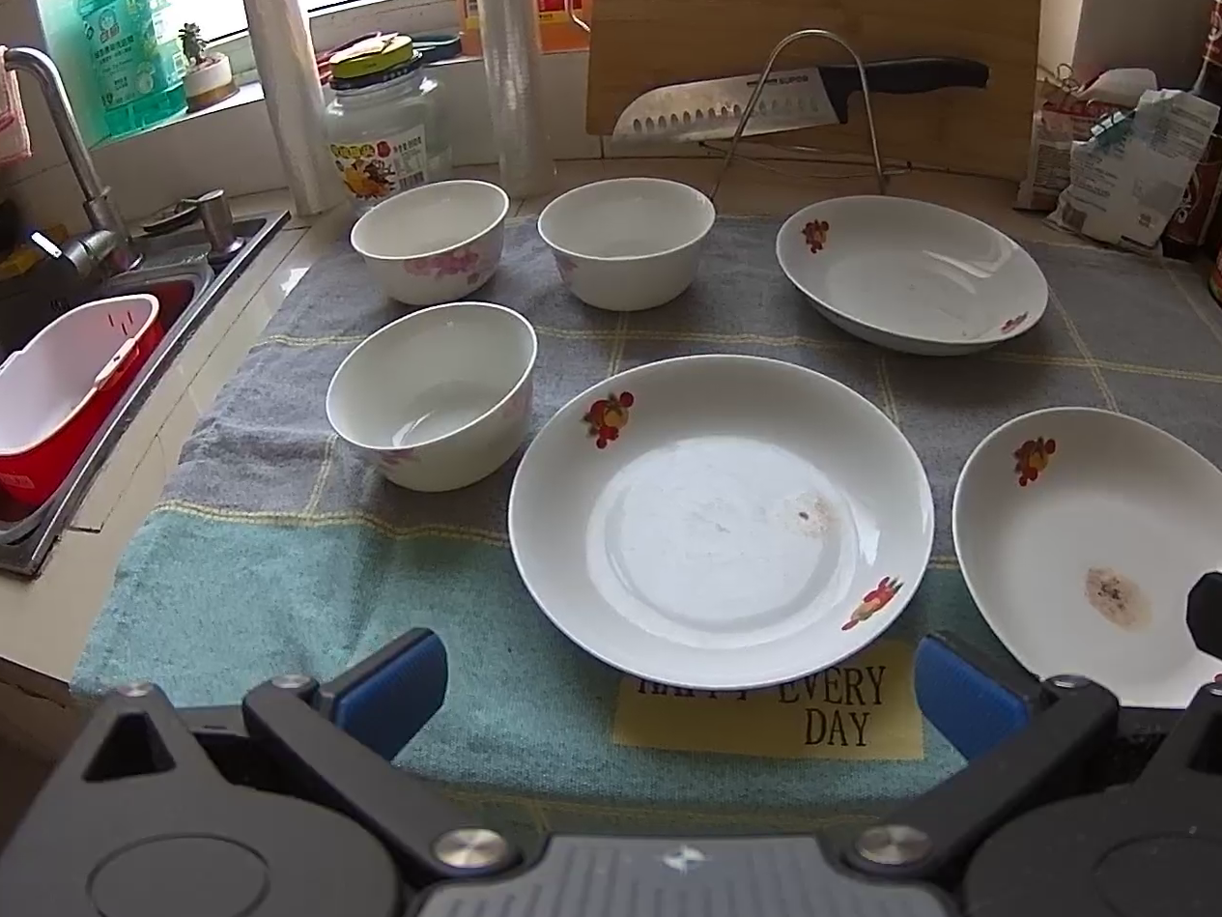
(1) For a robot that picked up the fruit-printed plate at (715, 520), which way would it carry it to reach the plain white plate at (913, 276), left or right in the frame?
Solution: Right.
(2) In the picture, would the white container at (596, 228) be moved right or left to get to the plain white plate at (913, 276)?
Solution: Right.
(3) Assess: is the fruit-printed plate at (715, 520) narrow enough for a finger spread of 10 cm? True or false?
Solution: False.
